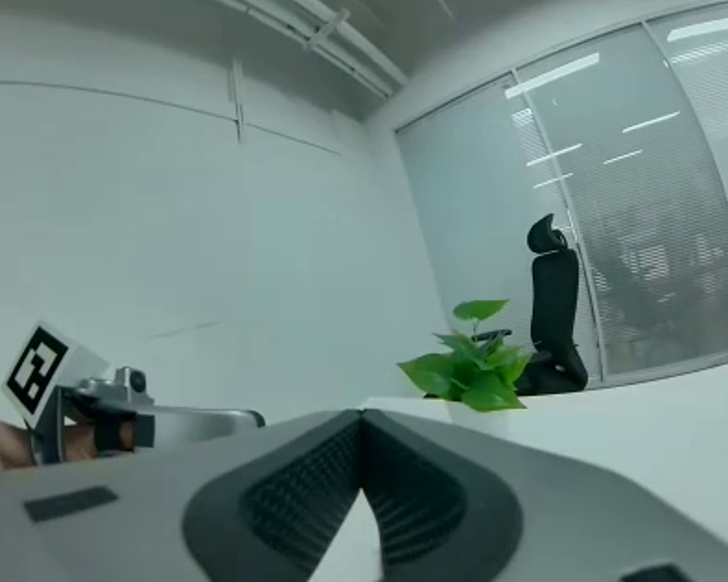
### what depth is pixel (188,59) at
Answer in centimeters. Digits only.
119.1

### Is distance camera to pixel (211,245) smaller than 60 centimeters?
no

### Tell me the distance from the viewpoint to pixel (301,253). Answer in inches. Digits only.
61.1

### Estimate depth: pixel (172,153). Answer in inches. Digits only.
42.9

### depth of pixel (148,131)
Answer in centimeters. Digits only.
100.8

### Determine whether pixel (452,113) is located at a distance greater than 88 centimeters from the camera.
yes

